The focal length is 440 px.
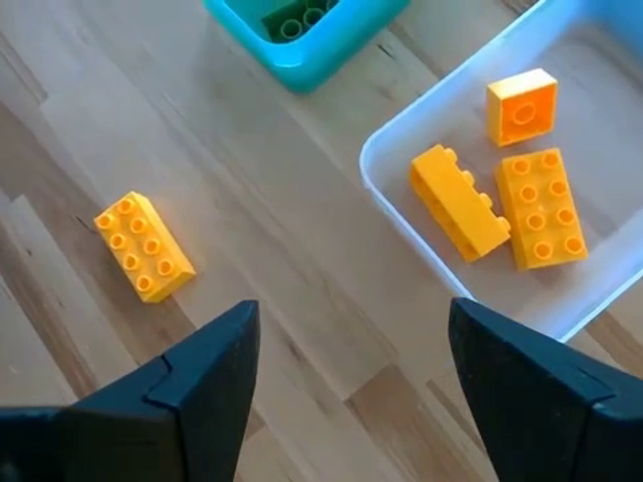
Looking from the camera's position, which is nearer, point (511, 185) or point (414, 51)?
point (511, 185)

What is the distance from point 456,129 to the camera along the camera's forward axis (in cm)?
27.5

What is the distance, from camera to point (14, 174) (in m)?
0.307

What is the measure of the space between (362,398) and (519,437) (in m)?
0.188

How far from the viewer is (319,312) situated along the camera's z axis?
26.6cm

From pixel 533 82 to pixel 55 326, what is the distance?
12.96 inches

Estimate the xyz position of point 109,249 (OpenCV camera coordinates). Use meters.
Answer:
(-0.142, 0.006, 0.288)

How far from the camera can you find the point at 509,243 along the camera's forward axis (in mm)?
260

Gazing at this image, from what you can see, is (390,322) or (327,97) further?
(327,97)

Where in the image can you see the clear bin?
(417, 216)

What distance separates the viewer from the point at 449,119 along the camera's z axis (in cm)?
27.7

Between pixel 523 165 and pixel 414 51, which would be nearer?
pixel 523 165

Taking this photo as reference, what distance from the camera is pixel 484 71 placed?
0.909ft

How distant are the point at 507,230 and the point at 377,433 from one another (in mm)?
136

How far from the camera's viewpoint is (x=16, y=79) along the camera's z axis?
0.321 metres

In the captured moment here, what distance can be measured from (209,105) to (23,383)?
0.727ft

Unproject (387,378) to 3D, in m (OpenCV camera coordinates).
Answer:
(0.039, 0.081, 0.255)

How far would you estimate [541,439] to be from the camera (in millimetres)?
70
